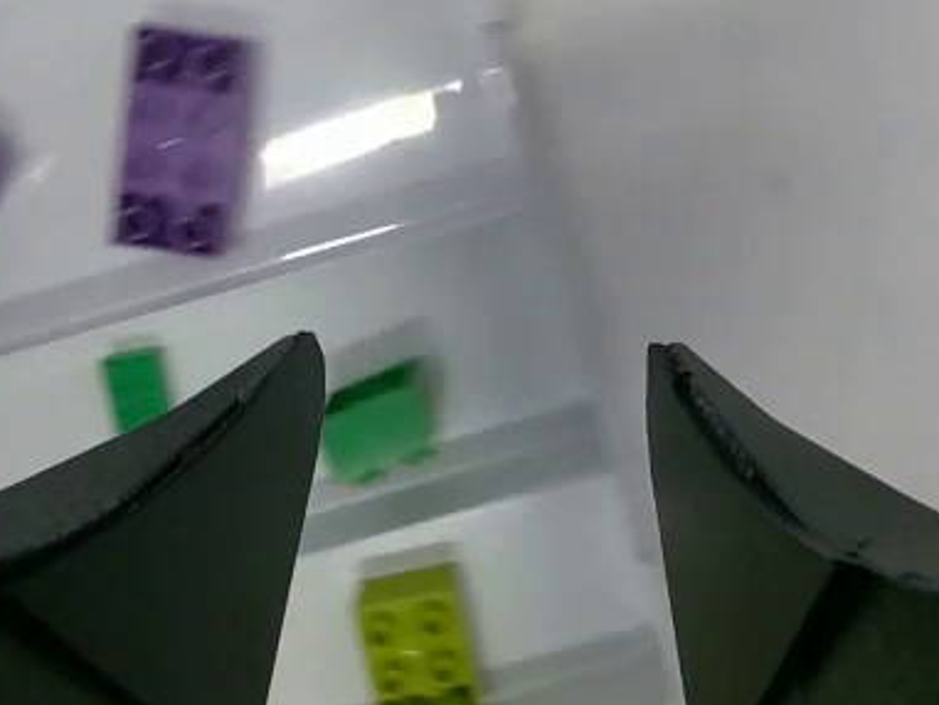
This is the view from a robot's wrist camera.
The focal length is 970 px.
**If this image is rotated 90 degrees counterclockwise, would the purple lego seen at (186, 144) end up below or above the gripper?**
below

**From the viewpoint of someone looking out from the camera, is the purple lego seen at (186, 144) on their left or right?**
left

